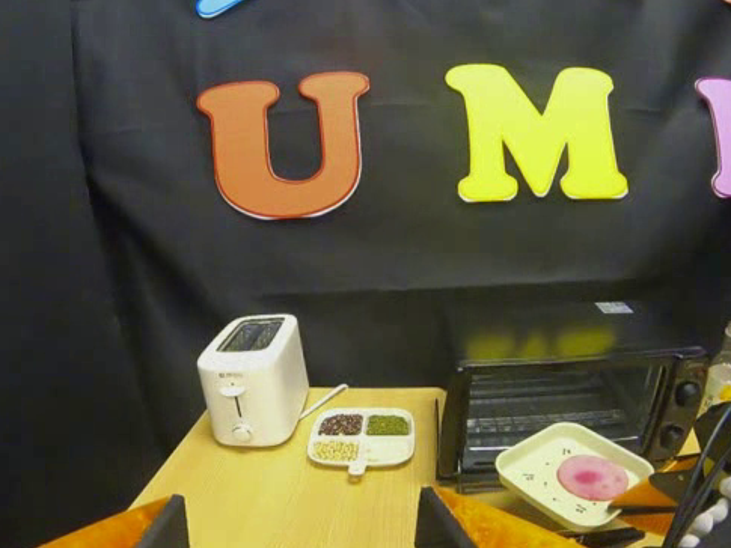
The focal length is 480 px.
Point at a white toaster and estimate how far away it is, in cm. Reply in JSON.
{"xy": [253, 377], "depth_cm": 62.8}
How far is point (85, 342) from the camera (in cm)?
81.3
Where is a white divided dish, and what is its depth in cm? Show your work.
Position in the image: (347, 449)
Endpoints: (306, 444), (413, 444)
Apparent size = 413 - 306 = 107 px
Real size: about 14.9 cm
Depth = focal length * real size / apparent size = 480 * 14.9 / 107 = 66.8 cm
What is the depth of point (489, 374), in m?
0.486
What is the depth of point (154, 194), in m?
0.822
